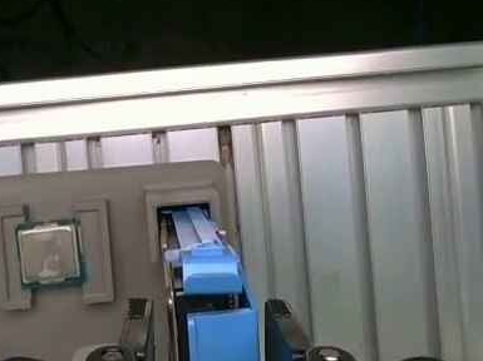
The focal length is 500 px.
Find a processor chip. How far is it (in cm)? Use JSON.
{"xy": [47, 253], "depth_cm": 27.8}
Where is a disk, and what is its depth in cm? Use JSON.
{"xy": [213, 349], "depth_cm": 14.3}
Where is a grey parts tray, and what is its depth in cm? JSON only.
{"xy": [109, 198], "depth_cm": 29.0}
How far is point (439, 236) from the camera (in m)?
0.31
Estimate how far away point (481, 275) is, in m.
0.31
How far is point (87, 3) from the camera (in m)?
1.12
